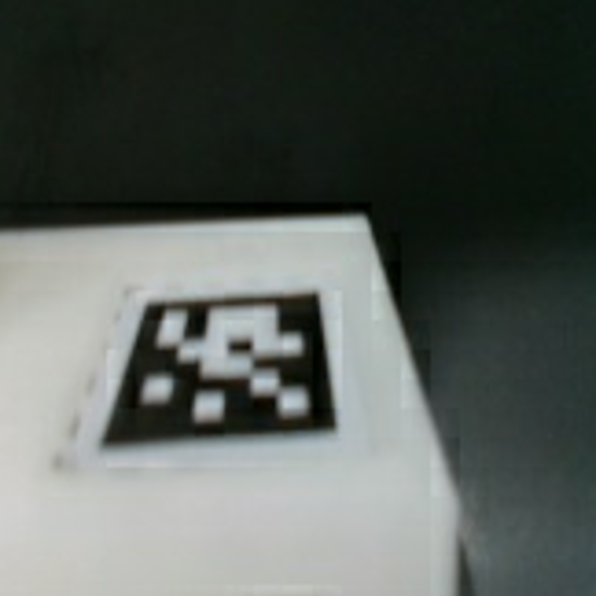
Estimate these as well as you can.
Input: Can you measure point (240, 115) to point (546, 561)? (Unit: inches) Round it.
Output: about 3 in
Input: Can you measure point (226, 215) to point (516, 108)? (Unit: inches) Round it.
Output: about 2 in
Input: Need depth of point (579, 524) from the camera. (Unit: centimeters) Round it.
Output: about 10 cm
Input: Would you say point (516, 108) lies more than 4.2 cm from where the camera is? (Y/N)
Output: Y
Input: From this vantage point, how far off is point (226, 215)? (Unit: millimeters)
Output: about 88 mm
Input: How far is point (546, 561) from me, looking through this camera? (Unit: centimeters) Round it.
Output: about 10 cm
